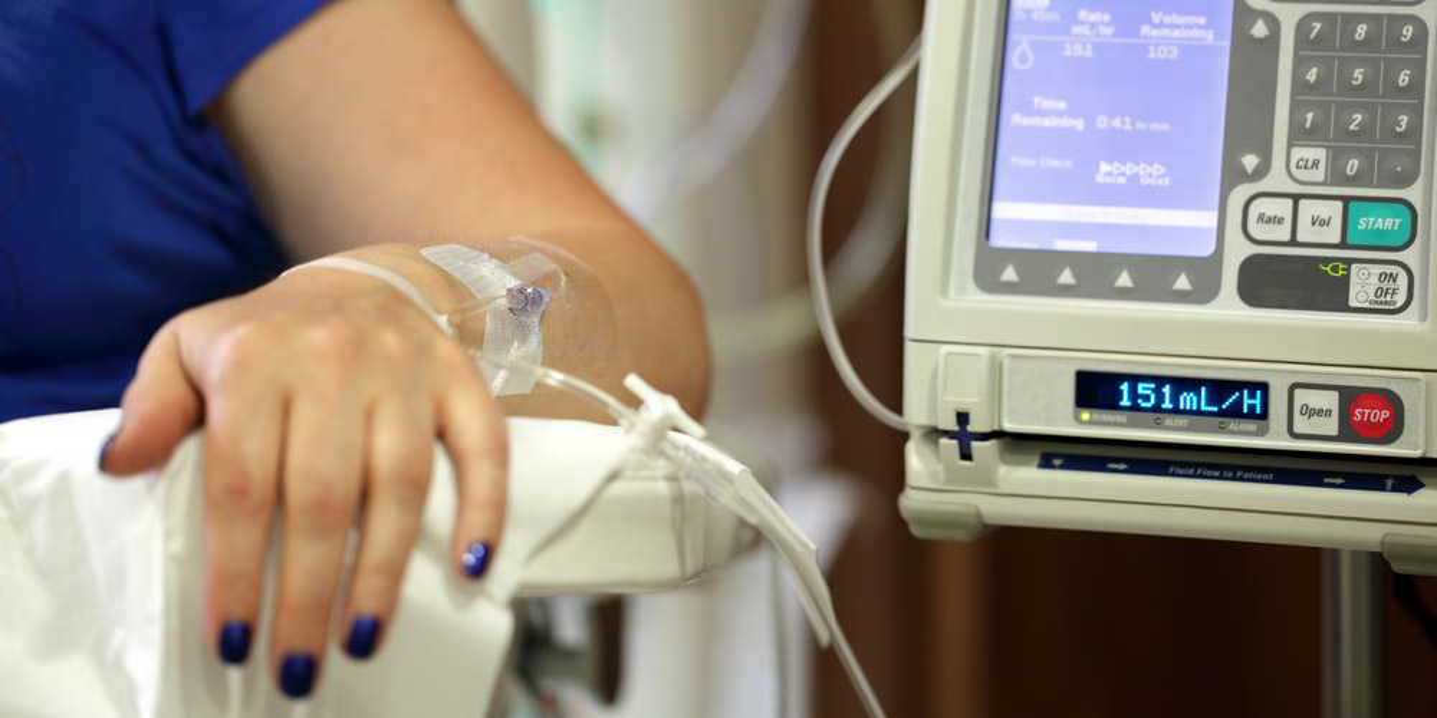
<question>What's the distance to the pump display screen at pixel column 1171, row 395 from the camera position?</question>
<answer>Around 72.9 cm.</answer>
